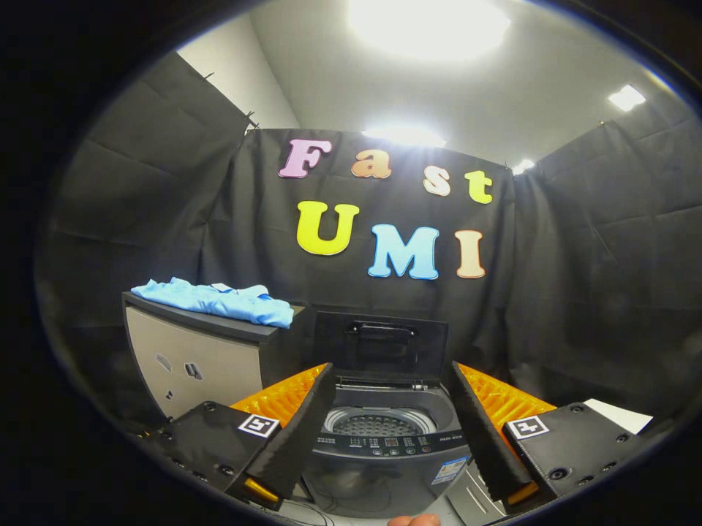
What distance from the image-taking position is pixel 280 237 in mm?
1173

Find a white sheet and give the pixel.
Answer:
(621, 416)

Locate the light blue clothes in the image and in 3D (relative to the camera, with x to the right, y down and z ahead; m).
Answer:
(217, 302), at (-0.242, 0.074, 0.375)

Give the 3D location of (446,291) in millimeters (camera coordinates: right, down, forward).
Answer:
(469, 164, 1110)

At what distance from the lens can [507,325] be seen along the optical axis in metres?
1.004

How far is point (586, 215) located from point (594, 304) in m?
0.466

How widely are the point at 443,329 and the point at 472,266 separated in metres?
0.688

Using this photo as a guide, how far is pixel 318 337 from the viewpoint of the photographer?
576 millimetres

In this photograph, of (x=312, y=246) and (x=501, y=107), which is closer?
(x=312, y=246)

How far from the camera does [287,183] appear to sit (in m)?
1.242

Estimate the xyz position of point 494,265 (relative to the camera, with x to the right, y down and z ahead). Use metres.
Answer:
(0.756, 0.009, 1.107)

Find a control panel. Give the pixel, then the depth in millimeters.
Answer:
(394, 442), 359 millimeters

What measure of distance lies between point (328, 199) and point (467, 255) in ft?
2.659

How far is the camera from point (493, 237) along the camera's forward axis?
3.723ft

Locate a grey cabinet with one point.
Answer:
[196,358]

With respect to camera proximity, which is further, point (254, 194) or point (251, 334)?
point (254, 194)

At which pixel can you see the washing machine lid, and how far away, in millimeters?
[381, 343], 577 millimeters

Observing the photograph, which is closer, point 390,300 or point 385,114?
point 390,300

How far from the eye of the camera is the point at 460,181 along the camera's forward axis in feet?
4.015

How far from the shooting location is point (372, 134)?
1334mm

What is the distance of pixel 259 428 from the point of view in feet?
0.212

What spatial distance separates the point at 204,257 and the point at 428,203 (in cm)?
120.3
